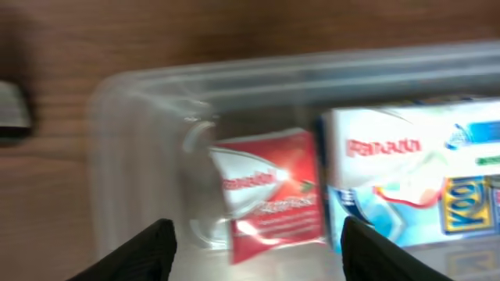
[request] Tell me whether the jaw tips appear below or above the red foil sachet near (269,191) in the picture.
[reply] below
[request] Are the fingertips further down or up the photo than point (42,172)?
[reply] down
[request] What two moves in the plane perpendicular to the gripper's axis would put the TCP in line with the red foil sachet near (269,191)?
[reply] right by 12mm and down by 31mm
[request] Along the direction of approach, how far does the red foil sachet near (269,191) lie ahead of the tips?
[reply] about 65mm
